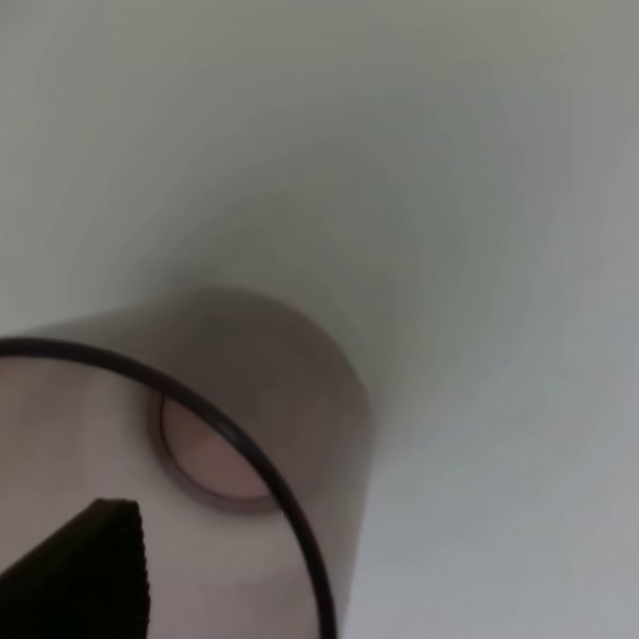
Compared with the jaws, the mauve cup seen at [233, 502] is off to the left.
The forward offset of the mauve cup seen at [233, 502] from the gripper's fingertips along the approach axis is 6.2 cm.
